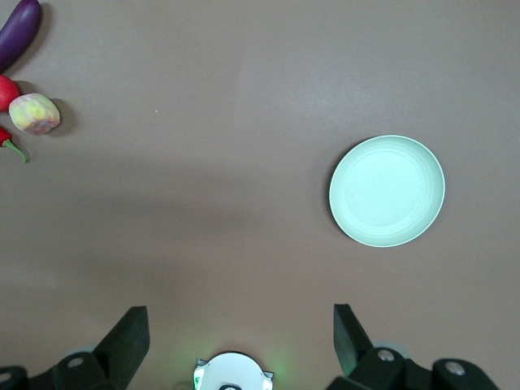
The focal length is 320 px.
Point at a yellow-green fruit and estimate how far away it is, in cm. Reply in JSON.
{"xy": [35, 114], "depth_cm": 56.5}
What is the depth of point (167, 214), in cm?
66.7
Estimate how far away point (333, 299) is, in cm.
69.3
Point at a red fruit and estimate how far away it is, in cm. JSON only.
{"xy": [13, 93], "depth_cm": 58.5}
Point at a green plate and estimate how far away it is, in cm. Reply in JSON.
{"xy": [387, 184], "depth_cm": 62.9}
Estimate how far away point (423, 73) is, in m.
0.583
